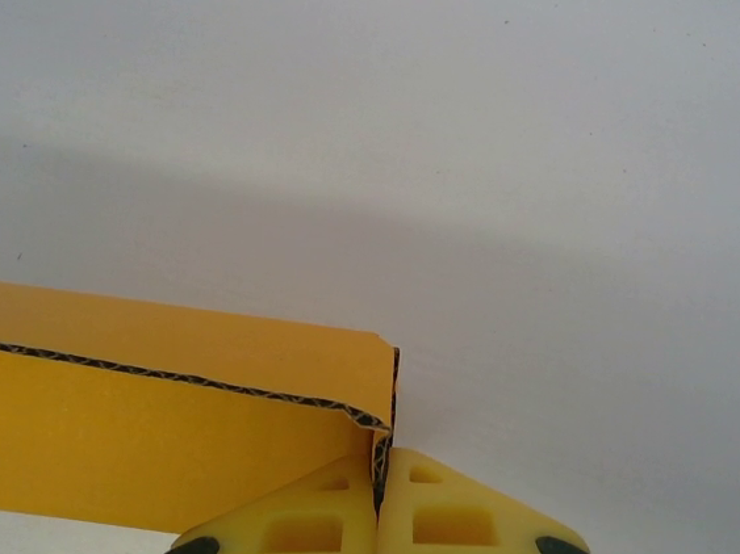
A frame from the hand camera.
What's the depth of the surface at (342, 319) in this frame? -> That's 21.8 cm.
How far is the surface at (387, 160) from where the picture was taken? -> It's about 24.0 cm away.
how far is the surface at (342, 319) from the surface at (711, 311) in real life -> About 15.8 cm, straight-line.
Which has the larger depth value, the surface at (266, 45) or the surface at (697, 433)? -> The surface at (266, 45) is deeper.
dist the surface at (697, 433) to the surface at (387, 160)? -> About 17.4 cm.
